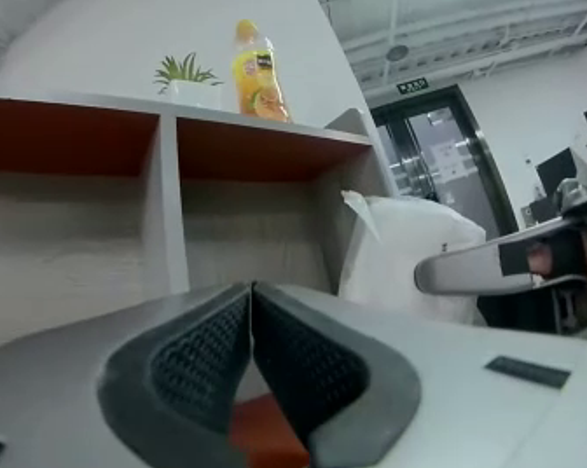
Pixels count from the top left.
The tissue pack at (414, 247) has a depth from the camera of 18.7 cm.
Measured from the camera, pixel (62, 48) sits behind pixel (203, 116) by 52.0 cm.
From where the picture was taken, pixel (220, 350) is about 9.6 cm away.
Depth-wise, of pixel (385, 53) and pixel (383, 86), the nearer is pixel (385, 53).
